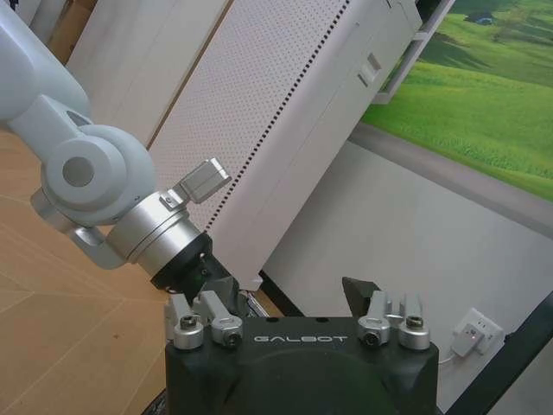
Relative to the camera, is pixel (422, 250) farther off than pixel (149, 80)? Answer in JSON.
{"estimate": false}
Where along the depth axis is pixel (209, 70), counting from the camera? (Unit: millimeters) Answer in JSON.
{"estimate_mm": 1146}
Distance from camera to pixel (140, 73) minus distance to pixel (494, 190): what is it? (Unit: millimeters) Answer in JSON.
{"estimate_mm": 525}
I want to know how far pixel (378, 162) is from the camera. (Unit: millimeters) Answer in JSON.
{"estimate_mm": 1205}
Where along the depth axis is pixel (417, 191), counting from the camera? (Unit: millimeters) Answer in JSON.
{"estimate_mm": 1091}
